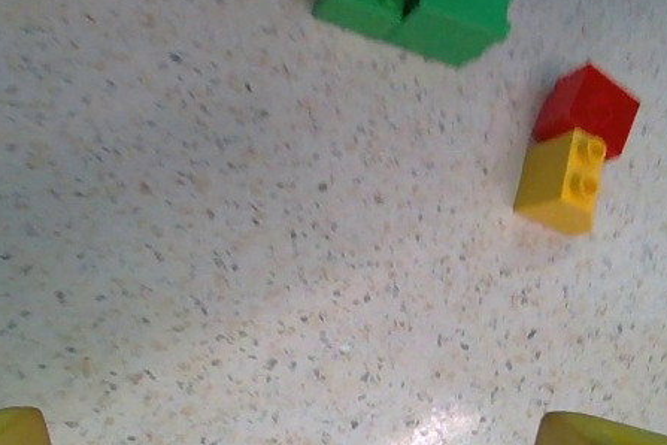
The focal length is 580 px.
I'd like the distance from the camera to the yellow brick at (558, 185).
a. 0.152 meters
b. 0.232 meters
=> b
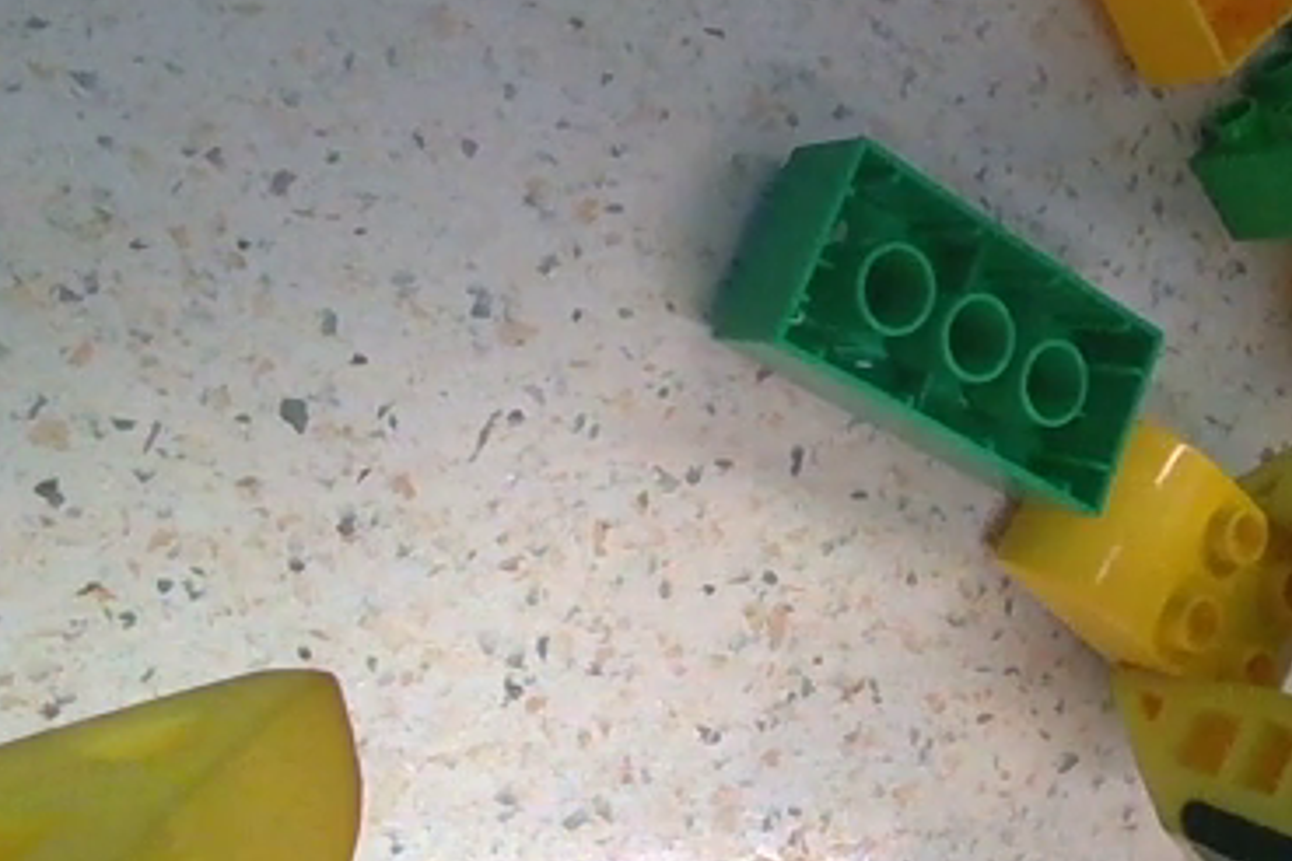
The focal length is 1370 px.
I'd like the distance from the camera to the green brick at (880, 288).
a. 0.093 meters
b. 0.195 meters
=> b
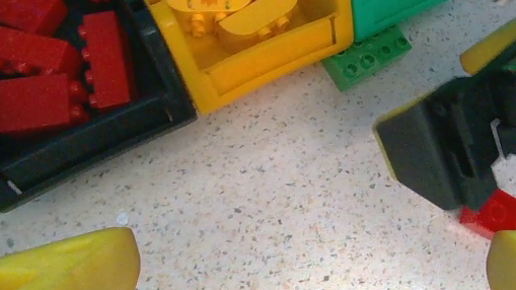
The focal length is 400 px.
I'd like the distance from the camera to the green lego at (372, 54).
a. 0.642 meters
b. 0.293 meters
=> b
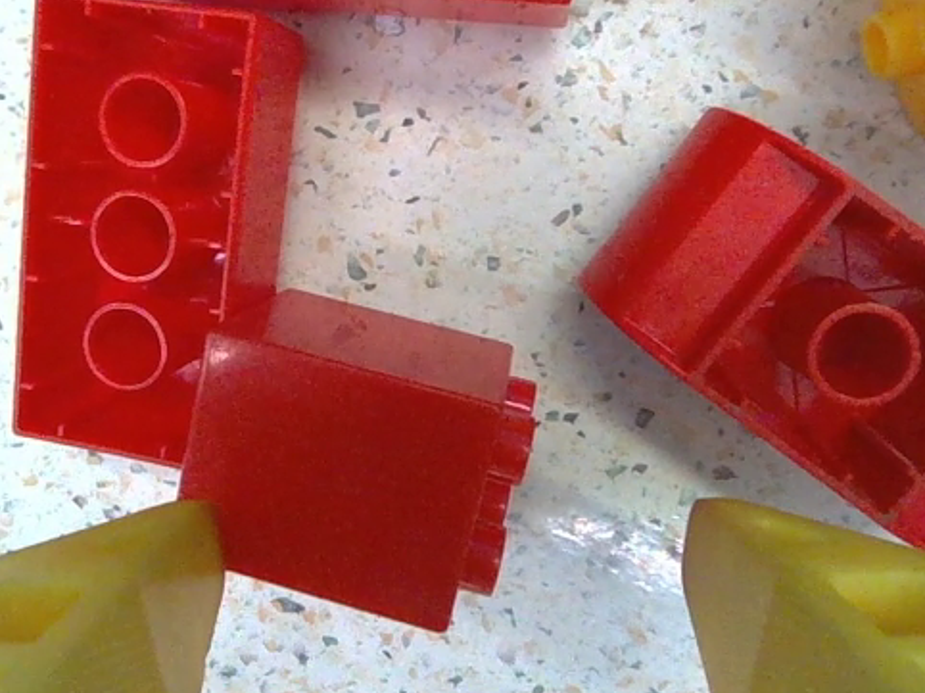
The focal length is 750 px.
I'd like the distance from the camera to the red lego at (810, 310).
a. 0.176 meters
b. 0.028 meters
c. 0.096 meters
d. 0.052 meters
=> c
